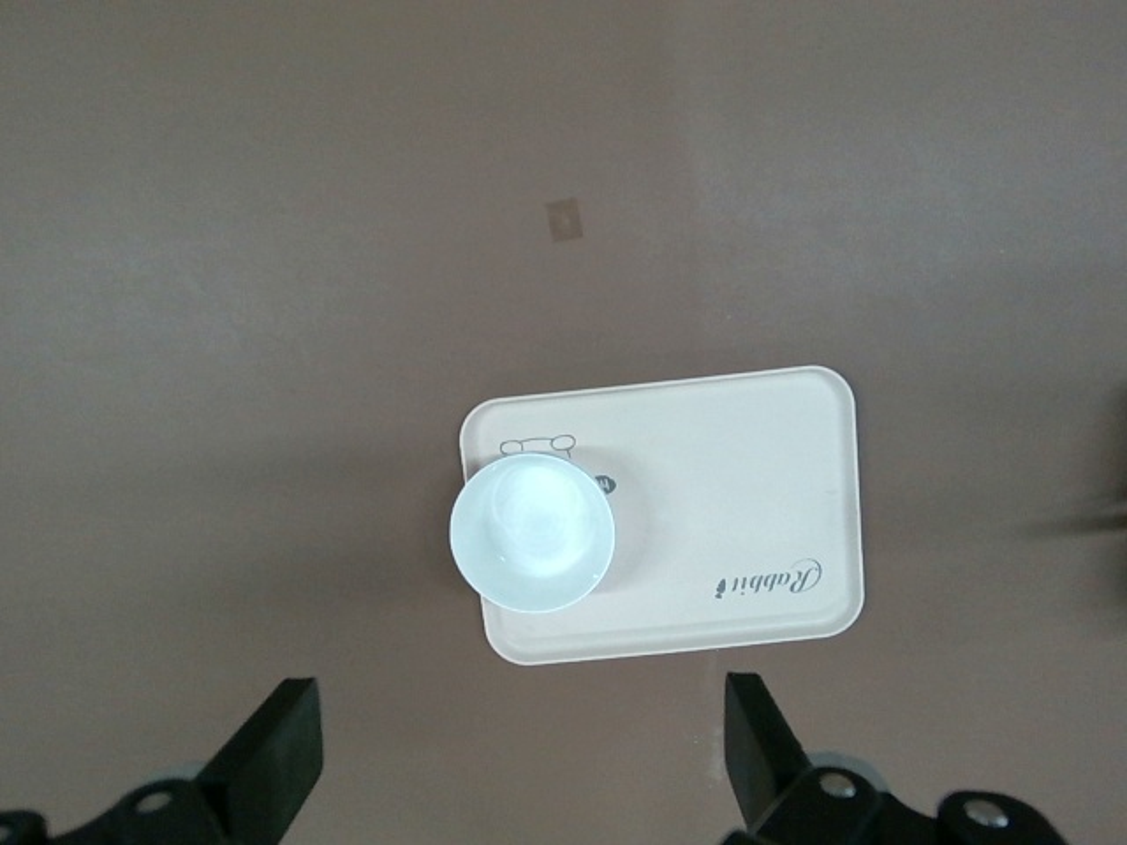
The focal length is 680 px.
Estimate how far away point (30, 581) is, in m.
0.563
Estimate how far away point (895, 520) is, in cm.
54.0
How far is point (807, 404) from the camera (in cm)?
52.5
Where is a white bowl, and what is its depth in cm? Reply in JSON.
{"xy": [530, 520], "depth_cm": 52.9}
